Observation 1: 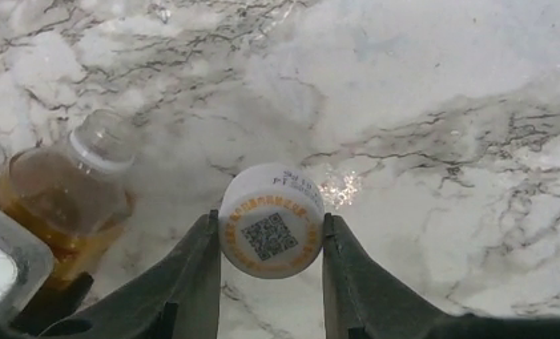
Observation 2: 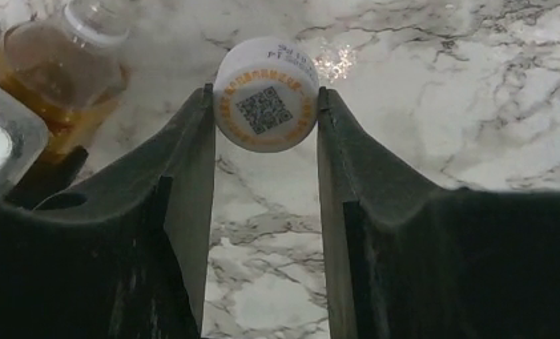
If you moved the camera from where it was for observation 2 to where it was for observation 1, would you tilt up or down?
up
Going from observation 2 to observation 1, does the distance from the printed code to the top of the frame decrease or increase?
increase
